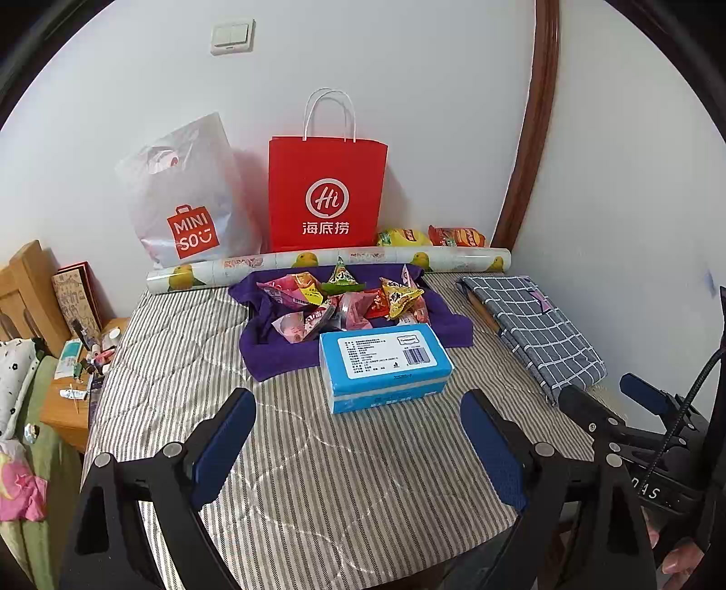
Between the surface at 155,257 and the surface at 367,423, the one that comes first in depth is the surface at 367,423.
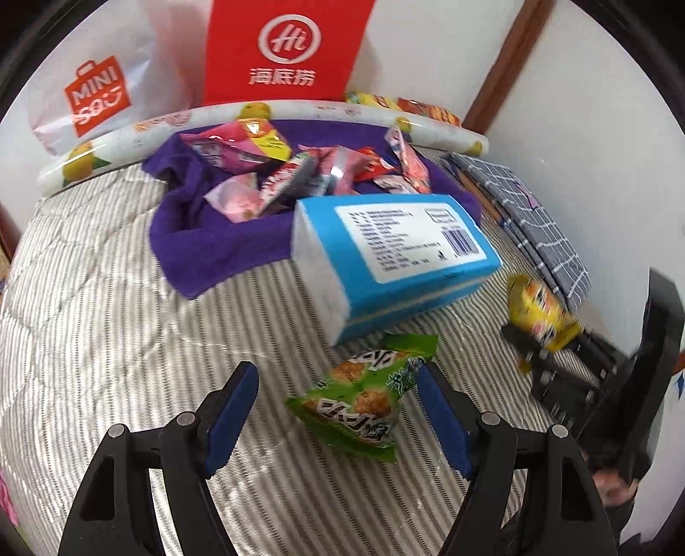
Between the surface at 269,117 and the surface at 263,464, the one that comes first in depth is the surface at 263,464.
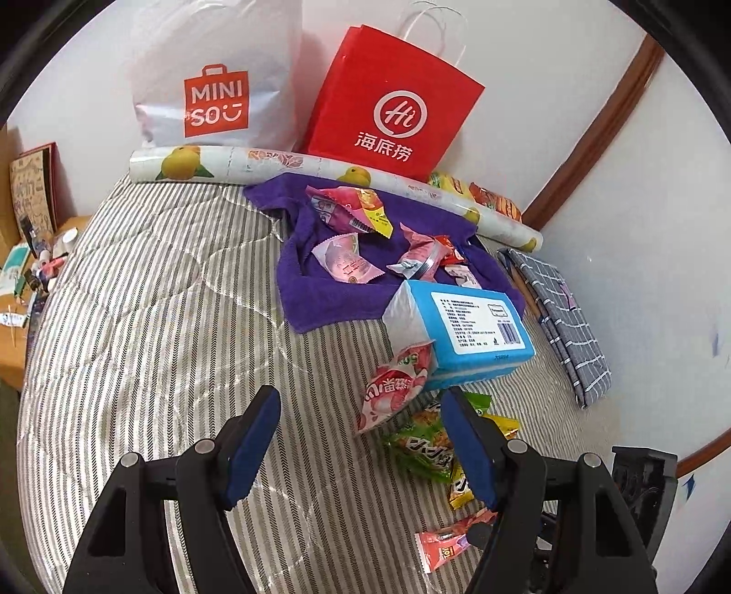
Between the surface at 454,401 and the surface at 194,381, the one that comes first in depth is the surface at 454,401.
